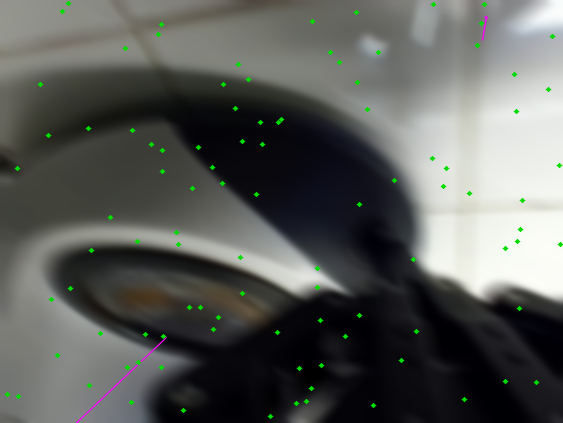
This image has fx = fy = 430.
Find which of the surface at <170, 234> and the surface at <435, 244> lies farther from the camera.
The surface at <435, 244> is further.
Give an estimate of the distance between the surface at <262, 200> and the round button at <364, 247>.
It comes to 43 mm.
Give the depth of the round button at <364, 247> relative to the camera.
163 mm, roughly.
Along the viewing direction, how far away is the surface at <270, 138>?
Its depth is about 163 mm.
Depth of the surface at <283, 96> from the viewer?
Roughly 166 mm.
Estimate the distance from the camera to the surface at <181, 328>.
Depth: 239 mm.
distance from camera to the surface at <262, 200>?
It's roughly 160 mm from the lens.
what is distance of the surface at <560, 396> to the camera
It's roughly 72 mm from the lens.
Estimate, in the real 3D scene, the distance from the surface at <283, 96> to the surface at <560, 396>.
That's roughly 130 mm.
